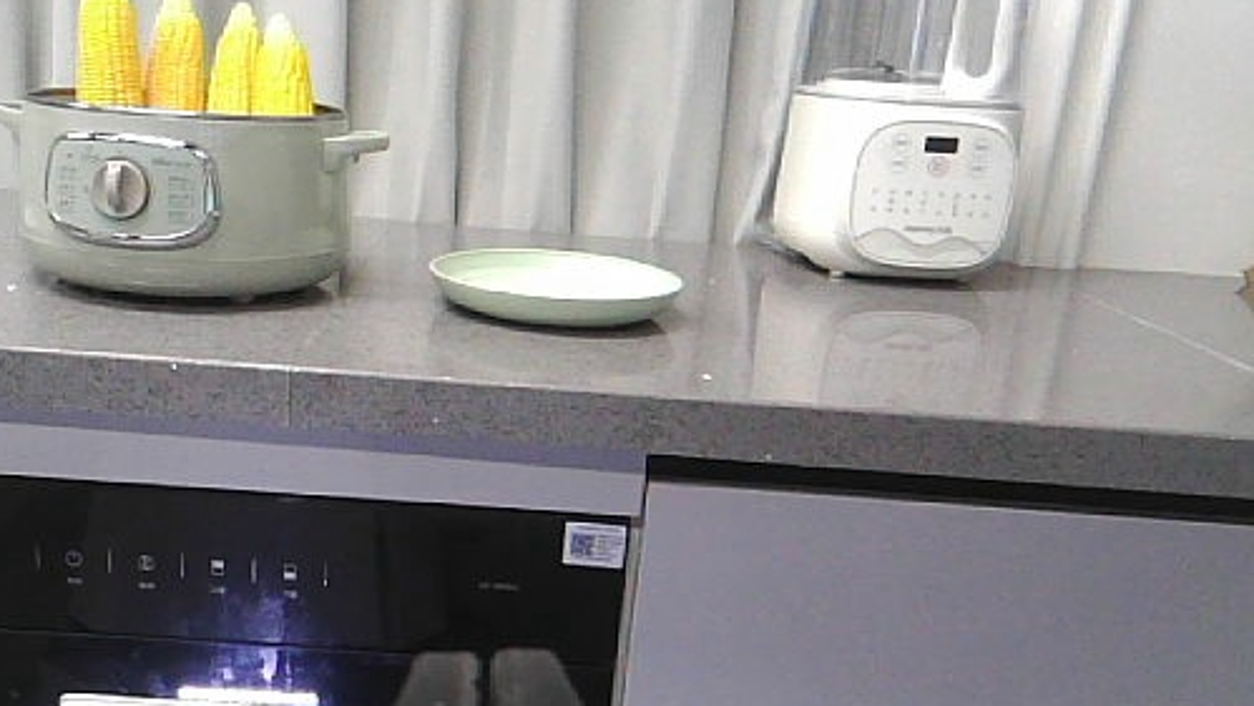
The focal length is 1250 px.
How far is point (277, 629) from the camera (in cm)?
85.1
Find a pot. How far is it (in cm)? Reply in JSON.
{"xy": [152, 202], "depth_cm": 85.3}
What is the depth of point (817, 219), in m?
1.212
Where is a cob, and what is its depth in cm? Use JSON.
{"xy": [106, 21], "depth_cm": 96.8}
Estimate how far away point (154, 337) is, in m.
0.821
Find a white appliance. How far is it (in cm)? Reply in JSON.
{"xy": [900, 157], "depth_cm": 115.0}
